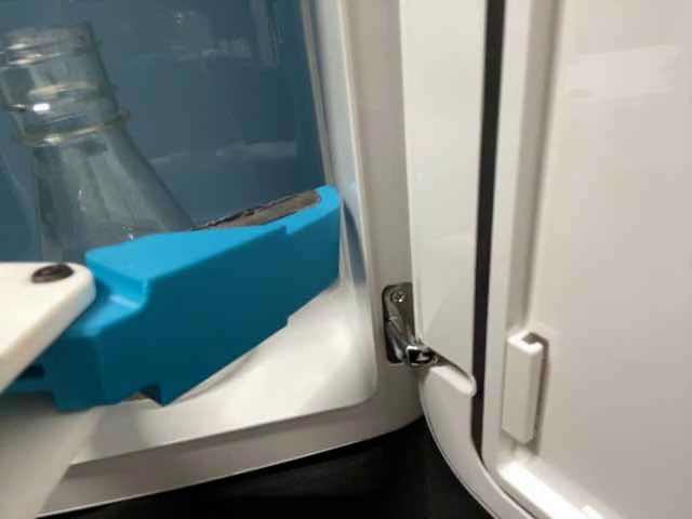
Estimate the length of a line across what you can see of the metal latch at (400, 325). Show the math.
True span ≈ 2.9 cm
Opposite edges: (385, 289), (419, 367)
Span in pixels = √((419 - 385)² + (367 - 289)²) = 85 px
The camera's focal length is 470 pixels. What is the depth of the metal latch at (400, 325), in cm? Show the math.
Distance from the camera = focal length · true span / span in pixels = 470 · 2.9 / 85 = 16.0 cm
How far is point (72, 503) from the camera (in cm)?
18.5
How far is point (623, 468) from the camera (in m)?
0.113
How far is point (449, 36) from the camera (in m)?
0.106
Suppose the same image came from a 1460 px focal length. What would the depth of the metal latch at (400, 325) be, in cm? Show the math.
Distance from the camera = focal length · true span / span in pixels = 1460 · 2.9 / 85 = 49.8 cm
